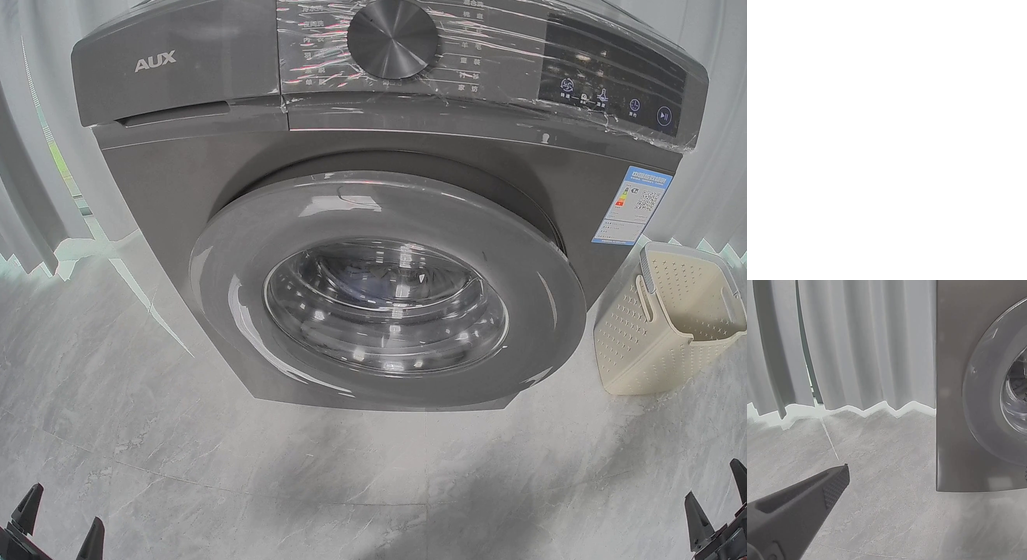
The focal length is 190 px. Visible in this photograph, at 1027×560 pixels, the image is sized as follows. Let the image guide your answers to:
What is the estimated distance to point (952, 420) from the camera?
0.465 meters

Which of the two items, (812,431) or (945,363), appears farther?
(812,431)

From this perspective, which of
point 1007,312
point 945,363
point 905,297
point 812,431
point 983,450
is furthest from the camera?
point 812,431

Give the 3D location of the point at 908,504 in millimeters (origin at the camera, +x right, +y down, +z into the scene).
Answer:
(70, 312, 686)

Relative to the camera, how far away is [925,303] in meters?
0.743

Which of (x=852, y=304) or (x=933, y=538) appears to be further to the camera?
(x=852, y=304)

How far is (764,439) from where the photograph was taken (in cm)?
108.1

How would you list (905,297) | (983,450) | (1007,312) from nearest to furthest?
(1007,312) → (983,450) → (905,297)

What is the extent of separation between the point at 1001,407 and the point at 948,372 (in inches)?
5.98

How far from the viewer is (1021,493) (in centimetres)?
59.6

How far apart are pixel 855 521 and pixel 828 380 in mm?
777

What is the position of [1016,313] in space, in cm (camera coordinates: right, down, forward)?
(23.0, -18.5, 24.4)

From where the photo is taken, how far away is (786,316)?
2.930 ft

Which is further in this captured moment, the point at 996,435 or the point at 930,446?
the point at 930,446

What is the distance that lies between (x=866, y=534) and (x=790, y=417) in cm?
91.8

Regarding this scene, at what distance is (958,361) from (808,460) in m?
0.844

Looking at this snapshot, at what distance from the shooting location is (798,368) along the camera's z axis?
42.71 inches

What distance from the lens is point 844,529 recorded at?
644 millimetres

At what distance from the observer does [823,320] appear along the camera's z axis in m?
0.916

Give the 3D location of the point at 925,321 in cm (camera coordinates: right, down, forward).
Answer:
(16.8, -46.2, 79.6)

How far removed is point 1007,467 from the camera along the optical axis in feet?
1.761

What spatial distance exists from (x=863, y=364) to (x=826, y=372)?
23.4 cm

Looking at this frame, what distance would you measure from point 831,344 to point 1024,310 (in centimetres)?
98.0
